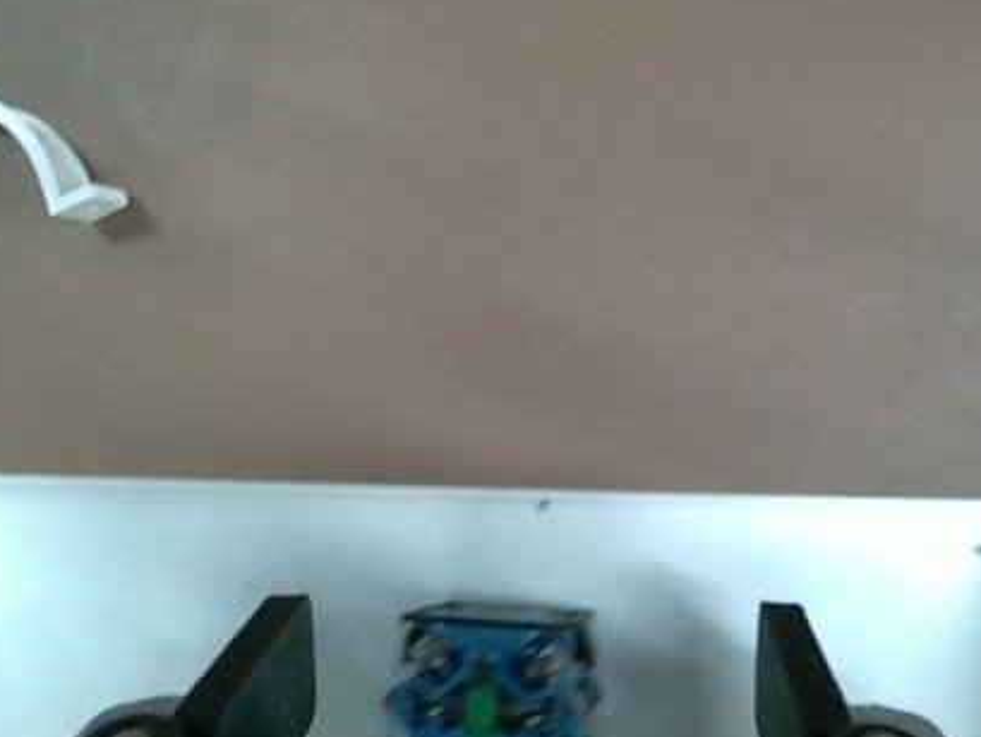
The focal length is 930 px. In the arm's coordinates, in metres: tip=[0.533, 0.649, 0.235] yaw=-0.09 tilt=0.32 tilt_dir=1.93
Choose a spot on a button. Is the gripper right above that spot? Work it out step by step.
Button: pixel (488, 726)
Spot straight below the gripper: (556, 621)
Offset right in the picture ≈ -0.011 m
Offset up in the picture ≈ -0.018 m
Picture right, in the arm's axes = (cos(yaw), sin(yaw)) = (cos(-0.09), sin(-0.09)) = (0.996, -0.090)
Picture up, in the arm's axes = (-sin(yaw), cos(yaw)) = (0.090, 0.996)
Move = offset right × picture right + offset up × picture up = -0.011 × (0.996, -0.090) + (-0.018) × (0.090, 0.996) = (-0.013, -0.017) m
Target = tip + move = (0.533, 0.649) + (-0.013, -0.017) = (0.520, 0.632) m
Length of the move = √((-0.013)² + (-0.017)²) = 0.021 m
Lined up (within 0.02 m)? 0.021 ≥ 0.02, so no
